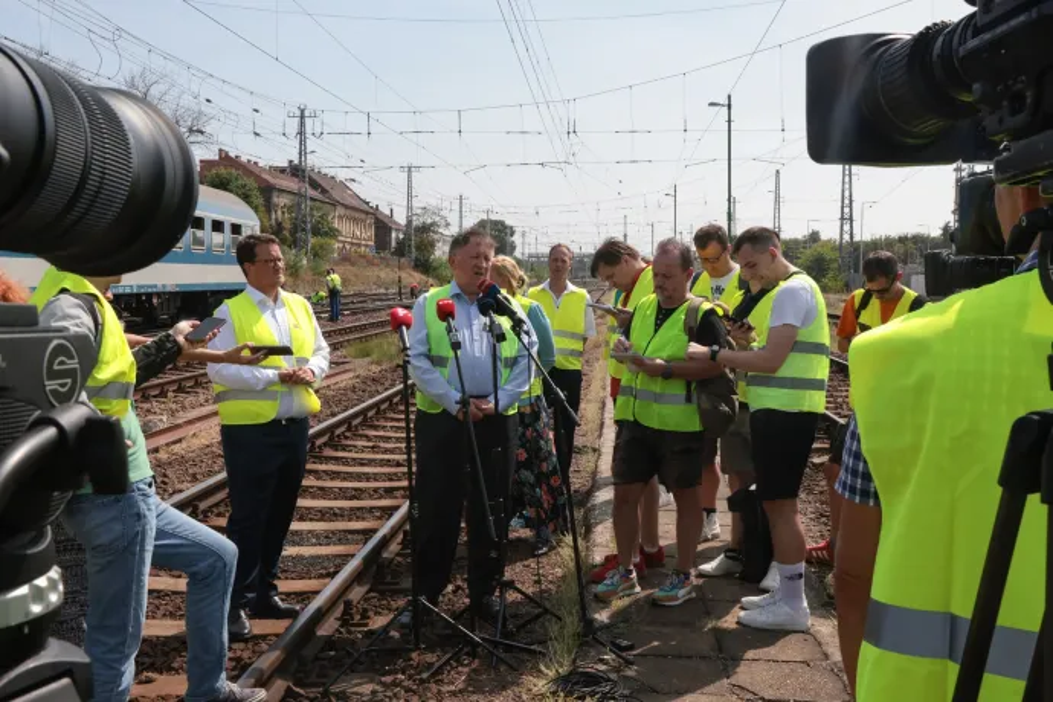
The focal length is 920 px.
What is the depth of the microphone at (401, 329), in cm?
416.8
